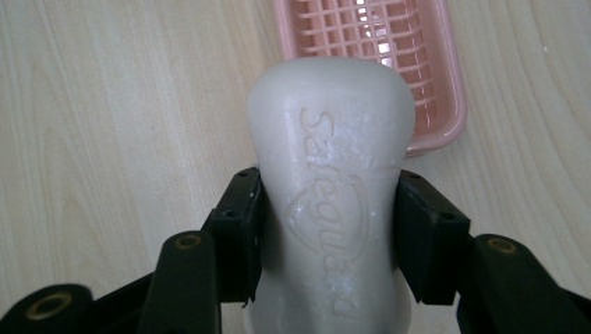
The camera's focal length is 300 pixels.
> How far is it from point (315,267) over to point (584,127), in centimetres? Tell me briefly.
They're about 20.8 cm apart.
> How far is it from point (29,169) over to point (545,18), in centimetres? Tell me briefly.
They're about 32.5 cm apart.
> How far is it from point (470,174) over to point (540,20), in centimetres? Tell me briefly.
They're about 10.5 cm apart.
> Looking at this photo, what's the depth of point (315,267), in centimetres? Tell me briefly.
That's 6.6 cm.
> At what distance from the camera does point (29,169) appear, in centimetres? Tell me briefly.
17.9 cm.
> At what distance from the camera does point (470,174) appear, in centimetres? Tell me briefly.
Approximately 17.9 cm.
> How far is point (473,292) from me, looking through this camera, in centimetres? Tell me briefly.
5.9 cm.
> what depth is point (545,18) at
In centimetres, please. Tell me briefly.
About 18.4 cm.
